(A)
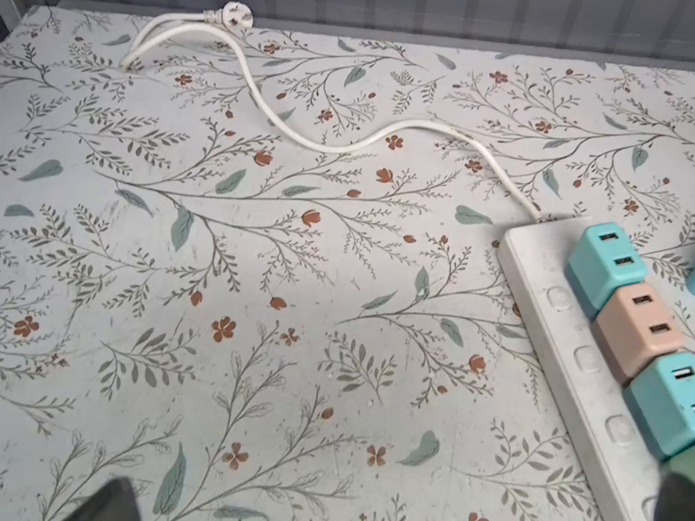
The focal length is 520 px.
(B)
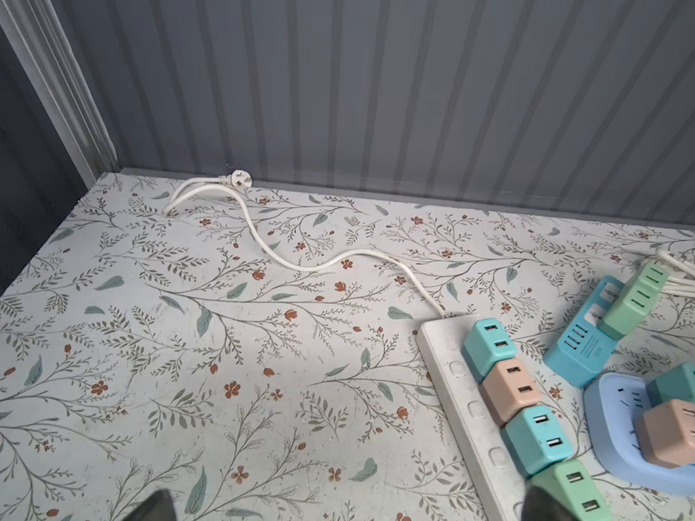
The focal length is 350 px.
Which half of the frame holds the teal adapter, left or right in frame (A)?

right

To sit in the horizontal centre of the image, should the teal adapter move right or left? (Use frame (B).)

left

